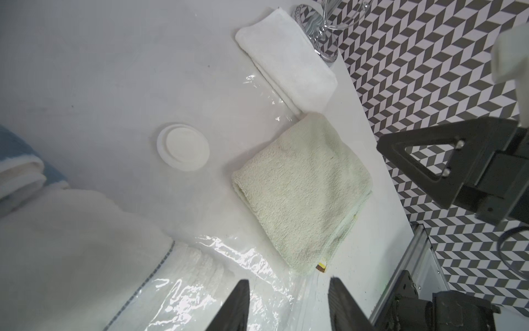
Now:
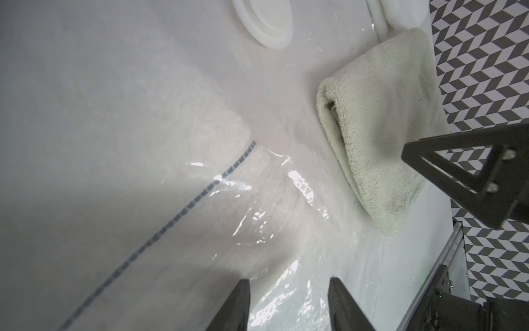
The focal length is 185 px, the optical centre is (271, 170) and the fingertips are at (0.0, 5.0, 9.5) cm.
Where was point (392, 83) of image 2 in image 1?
[301, 154]
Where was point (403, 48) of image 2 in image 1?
[305, 128]
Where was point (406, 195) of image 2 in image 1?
[325, 240]
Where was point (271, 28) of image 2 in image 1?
[187, 161]
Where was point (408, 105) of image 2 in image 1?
[322, 164]
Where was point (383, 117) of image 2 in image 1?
[293, 182]
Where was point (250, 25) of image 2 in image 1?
[171, 162]
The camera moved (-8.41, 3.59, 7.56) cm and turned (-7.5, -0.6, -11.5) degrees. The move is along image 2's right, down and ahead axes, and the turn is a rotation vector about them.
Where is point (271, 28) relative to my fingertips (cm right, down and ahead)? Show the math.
Same point in image 1: (187, 161)
Lens distortion: small, but non-square pixels can throw off triangulation
Depth by eye: about 13.7 cm
Right of the camera: about 0.0 cm
Down from the camera: about -9.8 cm
Offset = (right, down, depth) - fingertips = (0.0, -9.8, 13.7) - (0.0, 5.0, 9.5) = (0.0, -14.8, 4.2) cm
Is that point where the fingertips would close? no
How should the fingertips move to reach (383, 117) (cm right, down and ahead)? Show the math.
Same point in image 1: (293, 182)
Lens distortion: small
Corrected for the turn = (293, 182) rotated by (7.5, 0.6, 11.5) degrees = (295, 162)
Shift in x = 295 - 383 = -88 px
Pixels from centre = 295 - 271 = 24 px
Depth = (focal length * move right - pixels from centre * move ahead) / shift = (185 * (-8.41) - 24 * 7.56) / (-88) = (-1555.85 - 181.44) / (-88) = -1737.29 / (-88) = 19.7 cm
Right of the camera: about 11.9 cm
Down from the camera: about -5.2 cm
Offset = (right, down, depth) - fingertips = (11.9, -5.2, 19.7) - (0.0, 5.0, 9.5) = (11.9, -10.2, 10.2) cm
Is that point where the fingertips would close? no
